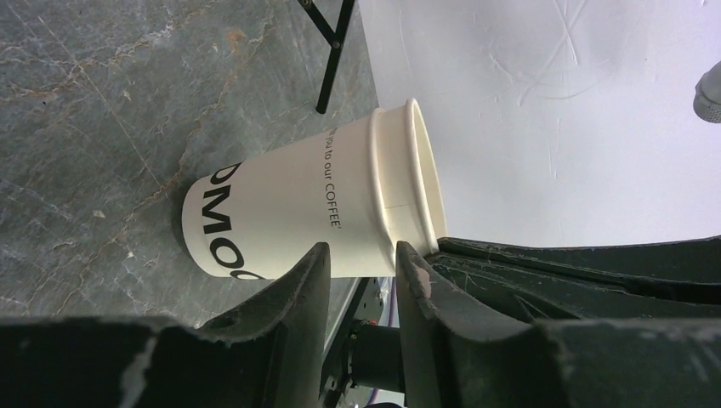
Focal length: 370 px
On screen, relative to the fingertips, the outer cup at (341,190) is higher.
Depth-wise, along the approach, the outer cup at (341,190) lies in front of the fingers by 2.2 centimeters.
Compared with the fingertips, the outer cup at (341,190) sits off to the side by 0.8 centimeters to the left.
